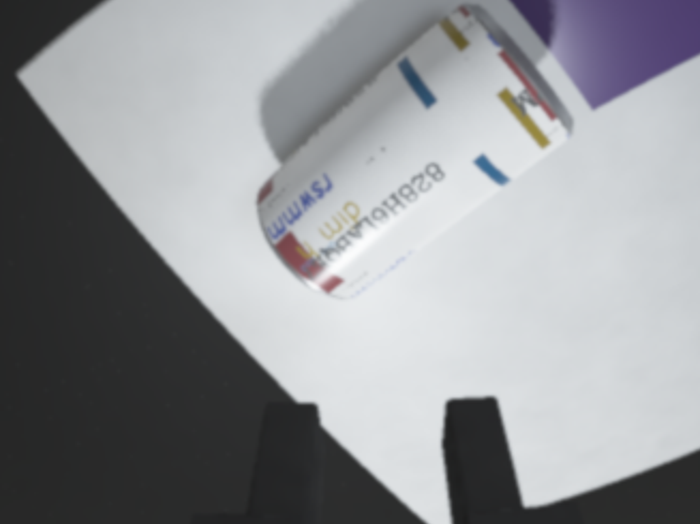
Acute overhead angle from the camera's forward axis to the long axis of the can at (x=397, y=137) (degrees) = 46
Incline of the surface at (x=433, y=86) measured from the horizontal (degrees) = 49
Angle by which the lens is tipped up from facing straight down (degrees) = 40
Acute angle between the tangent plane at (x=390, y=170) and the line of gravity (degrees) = 64
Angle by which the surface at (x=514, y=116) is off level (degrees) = 4
